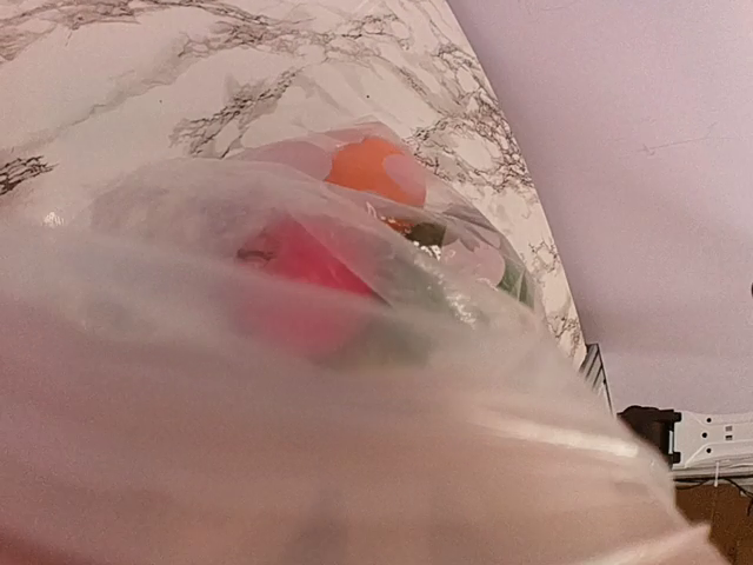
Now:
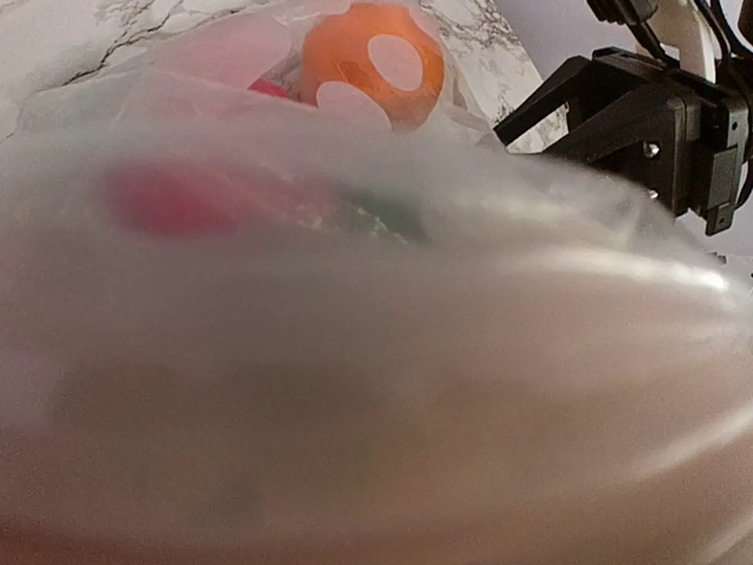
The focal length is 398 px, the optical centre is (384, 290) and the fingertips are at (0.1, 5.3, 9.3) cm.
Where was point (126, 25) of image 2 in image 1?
[193, 152]
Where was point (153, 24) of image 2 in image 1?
[216, 154]
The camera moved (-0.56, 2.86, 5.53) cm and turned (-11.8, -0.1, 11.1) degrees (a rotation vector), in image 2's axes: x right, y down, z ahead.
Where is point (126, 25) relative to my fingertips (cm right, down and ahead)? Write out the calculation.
In image 1: (193, 152)
Lens distortion: too large to triangulate
Estimated depth: about 13.4 cm
Right of the camera: about -12.4 cm
Down from the camera: about -12.8 cm
Offset = (right, down, depth) - fingertips = (-12.4, -12.8, 13.4) - (0.1, 5.3, 9.3) = (-12.5, -18.1, 4.1) cm
Between the fingers? no
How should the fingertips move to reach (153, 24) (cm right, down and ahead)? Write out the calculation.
In image 1: (216, 154)
Lens distortion: too large to triangulate
Estimated depth: about 14.3 cm
Right of the camera: about -11.4 cm
Down from the camera: about -13.2 cm
Offset = (right, down, depth) - fingertips = (-11.4, -13.2, 14.3) - (0.1, 5.3, 9.3) = (-11.5, -18.5, 5.0) cm
Between the fingers? no
